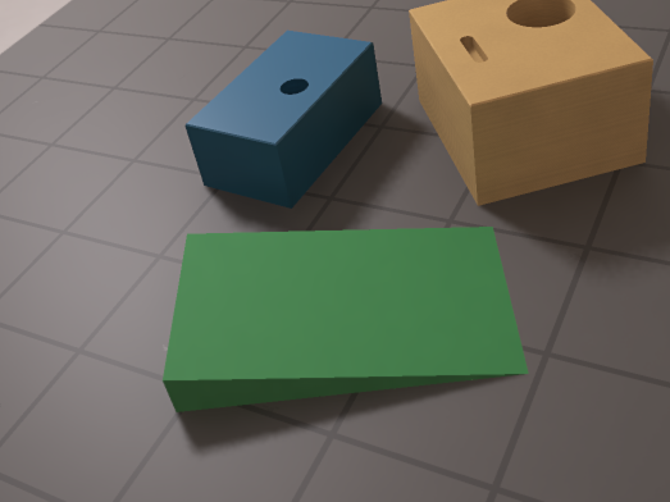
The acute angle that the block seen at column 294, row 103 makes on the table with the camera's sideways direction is 60°.
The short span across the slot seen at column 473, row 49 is 0.5 cm.
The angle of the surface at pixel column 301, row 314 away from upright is 82°.
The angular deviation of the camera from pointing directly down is 48°.
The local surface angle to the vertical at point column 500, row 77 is 90°.
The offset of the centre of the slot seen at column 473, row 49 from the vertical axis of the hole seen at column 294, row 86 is 6.4 cm.
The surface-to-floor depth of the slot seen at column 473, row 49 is 0.4 cm.
